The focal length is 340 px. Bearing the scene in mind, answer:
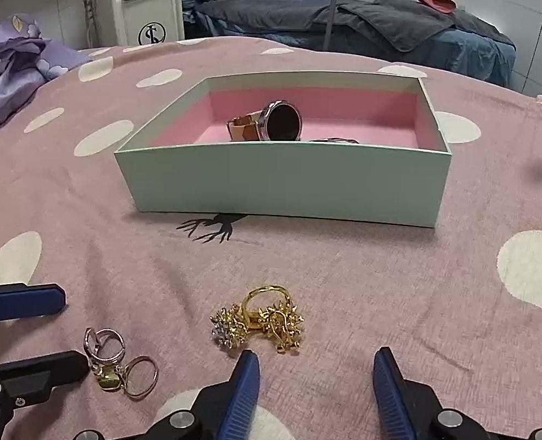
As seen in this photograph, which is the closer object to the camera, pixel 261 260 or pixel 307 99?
pixel 261 260

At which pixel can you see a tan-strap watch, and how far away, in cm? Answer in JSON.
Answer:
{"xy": [273, 123], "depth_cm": 24.6}

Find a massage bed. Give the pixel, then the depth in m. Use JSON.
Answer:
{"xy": [373, 25], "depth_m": 0.754}

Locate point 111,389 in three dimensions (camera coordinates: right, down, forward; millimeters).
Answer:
(-72, 69, 119)

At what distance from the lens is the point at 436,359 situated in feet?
0.365

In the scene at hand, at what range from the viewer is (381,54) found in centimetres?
79.2

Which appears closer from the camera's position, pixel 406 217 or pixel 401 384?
pixel 401 384

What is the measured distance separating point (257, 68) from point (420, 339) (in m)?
0.419

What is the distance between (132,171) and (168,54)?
0.458m

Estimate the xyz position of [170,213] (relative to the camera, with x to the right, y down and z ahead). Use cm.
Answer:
(-6.7, -0.6, 21.6)

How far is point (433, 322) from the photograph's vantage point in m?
0.126

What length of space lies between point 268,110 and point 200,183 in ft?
0.276

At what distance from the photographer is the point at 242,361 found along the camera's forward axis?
0.108 m

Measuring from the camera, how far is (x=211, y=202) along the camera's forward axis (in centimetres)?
20.4

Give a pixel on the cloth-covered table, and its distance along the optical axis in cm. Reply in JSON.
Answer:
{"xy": [536, 340], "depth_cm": 10.6}

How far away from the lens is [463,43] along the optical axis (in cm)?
70.1

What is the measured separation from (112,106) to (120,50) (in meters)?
0.436

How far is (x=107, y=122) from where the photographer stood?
35.3cm

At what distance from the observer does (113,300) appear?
0.522ft

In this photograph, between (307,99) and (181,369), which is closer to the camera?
(181,369)
